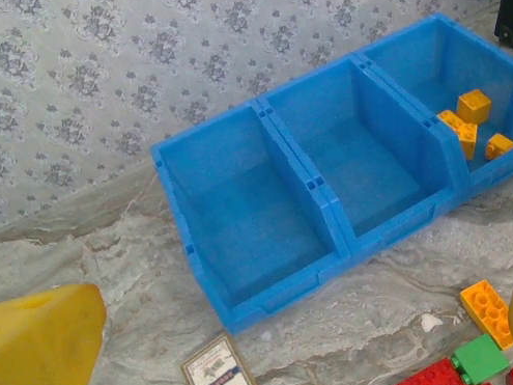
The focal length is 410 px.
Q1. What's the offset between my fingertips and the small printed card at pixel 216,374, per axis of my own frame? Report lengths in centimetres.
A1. 8.9 centimeters to the left / 31.8 centimeters down / 21.0 centimeters forward

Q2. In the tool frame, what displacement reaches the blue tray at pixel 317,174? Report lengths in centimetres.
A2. 1.6 centimeters to the right / 14.3 centimeters down / 32.4 centimeters forward

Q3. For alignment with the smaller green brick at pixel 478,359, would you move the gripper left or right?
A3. right

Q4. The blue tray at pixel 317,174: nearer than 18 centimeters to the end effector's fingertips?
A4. no

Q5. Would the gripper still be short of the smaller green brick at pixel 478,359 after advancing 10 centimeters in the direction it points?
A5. yes

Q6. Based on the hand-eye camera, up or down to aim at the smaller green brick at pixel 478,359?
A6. down

